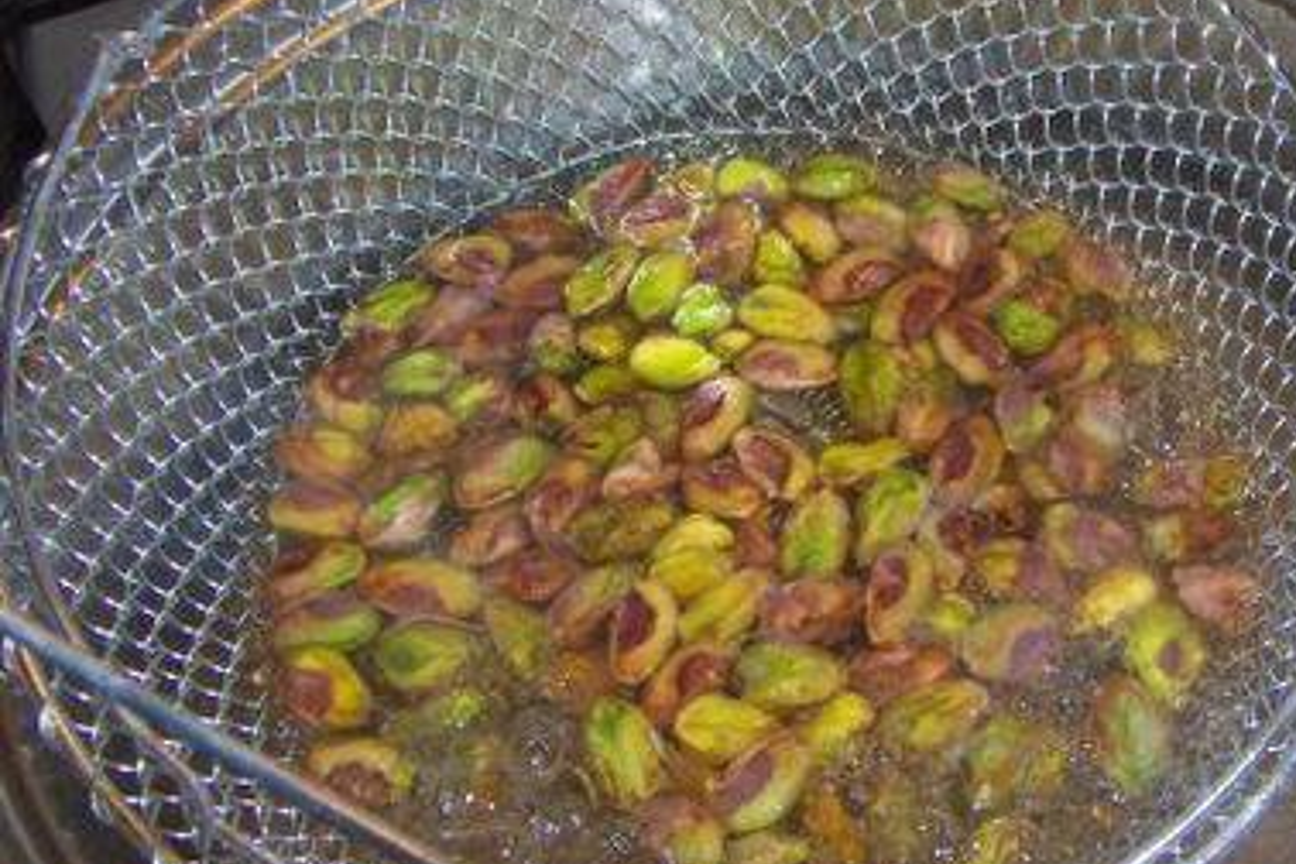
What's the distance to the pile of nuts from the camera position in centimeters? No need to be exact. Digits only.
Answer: 45
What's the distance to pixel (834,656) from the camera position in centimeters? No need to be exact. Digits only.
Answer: 43
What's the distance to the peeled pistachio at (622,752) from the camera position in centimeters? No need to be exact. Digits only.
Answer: 42
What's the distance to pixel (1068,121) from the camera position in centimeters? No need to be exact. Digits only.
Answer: 50
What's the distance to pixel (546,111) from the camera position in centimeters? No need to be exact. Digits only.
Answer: 51
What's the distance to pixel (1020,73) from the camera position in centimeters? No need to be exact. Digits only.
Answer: 49
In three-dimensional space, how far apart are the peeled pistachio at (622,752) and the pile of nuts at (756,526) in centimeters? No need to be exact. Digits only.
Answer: 5
